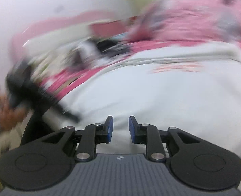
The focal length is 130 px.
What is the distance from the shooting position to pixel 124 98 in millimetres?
259

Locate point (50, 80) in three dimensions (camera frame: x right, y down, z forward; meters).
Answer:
(-0.469, -0.110, 0.750)

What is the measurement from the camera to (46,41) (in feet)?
3.26

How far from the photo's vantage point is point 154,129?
0.09 meters

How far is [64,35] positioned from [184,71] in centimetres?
127.6

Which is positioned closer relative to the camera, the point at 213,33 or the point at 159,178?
the point at 159,178

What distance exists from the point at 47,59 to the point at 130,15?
1.83 m

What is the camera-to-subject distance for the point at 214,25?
1.497 ft

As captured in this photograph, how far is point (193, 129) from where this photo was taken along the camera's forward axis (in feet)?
0.46

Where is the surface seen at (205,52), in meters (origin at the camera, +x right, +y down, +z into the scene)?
(0.265, -0.137, 0.311)

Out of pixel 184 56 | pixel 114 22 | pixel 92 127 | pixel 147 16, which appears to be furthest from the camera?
pixel 114 22

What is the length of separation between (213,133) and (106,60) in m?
0.63

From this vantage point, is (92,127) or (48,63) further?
(48,63)

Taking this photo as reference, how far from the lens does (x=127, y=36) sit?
1303mm

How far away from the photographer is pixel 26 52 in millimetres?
860

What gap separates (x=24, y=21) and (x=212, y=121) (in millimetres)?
1522

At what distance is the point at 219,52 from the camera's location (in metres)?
0.28

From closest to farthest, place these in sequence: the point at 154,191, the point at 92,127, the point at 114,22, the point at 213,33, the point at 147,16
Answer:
the point at 154,191 → the point at 92,127 → the point at 213,33 → the point at 147,16 → the point at 114,22

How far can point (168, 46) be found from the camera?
60.4 centimetres

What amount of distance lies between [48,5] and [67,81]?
3.852ft

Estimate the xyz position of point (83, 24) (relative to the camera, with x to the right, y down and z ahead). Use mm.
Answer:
(-437, -862, 1274)

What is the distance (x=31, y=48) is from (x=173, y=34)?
47.05 inches

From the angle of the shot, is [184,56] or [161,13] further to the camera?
[161,13]
